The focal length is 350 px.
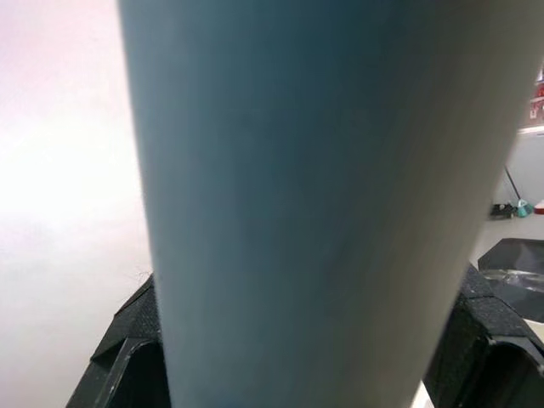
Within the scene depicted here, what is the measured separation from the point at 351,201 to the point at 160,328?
0.155 feet

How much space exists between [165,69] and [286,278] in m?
0.030

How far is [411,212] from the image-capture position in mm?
41

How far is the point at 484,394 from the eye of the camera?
63mm

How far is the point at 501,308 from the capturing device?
0.212 ft

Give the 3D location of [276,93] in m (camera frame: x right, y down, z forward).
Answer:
(0.000, -0.012, 0.038)

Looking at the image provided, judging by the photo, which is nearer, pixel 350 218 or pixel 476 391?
pixel 350 218

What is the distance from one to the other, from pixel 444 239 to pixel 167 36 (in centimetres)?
4.3

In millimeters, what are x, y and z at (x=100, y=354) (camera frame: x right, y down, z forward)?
(-32, 29, 64)

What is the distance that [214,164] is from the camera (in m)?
0.041

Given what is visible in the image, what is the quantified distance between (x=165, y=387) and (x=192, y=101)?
0.055m

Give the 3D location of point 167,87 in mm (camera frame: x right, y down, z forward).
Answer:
(-13, -14, 42)

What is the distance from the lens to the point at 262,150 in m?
0.039

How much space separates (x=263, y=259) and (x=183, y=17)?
0.030 meters

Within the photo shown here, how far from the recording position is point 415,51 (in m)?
0.040

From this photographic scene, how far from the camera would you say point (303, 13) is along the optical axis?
0.126 feet

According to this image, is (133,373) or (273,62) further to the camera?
(133,373)

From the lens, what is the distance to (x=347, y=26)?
3.8cm

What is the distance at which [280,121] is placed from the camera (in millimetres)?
38

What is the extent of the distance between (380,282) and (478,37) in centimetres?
3.3
